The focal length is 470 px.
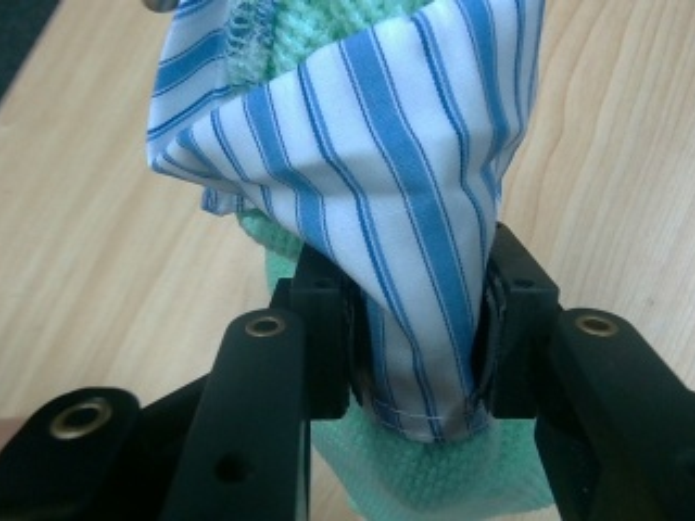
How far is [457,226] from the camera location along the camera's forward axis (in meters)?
0.08

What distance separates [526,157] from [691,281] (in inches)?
3.88

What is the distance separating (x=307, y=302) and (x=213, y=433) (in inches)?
1.24

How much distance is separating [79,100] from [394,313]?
336 mm

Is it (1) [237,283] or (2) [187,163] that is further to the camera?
(1) [237,283]

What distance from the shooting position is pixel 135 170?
1.011ft

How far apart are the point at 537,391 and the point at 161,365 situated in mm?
242

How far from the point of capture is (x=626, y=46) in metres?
0.24

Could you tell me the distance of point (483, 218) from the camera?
7.9 centimetres

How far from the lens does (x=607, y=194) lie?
230mm

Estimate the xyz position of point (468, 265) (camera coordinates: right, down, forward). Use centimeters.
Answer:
(2.1, 0.1, 8.1)

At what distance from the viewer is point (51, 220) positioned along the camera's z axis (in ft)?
1.04

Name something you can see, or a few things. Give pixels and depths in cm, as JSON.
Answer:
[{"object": "green cloth", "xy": [433, 478], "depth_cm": 10.0}, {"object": "bunched striped cloth", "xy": [389, 174], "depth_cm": 7.3}]

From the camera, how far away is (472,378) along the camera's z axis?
0.302 feet

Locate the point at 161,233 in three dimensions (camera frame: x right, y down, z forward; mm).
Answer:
(-113, -17, 293)

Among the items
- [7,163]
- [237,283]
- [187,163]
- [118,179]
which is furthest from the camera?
[7,163]

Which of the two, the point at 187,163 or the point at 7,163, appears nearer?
the point at 187,163

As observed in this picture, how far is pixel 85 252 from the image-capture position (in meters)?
0.31
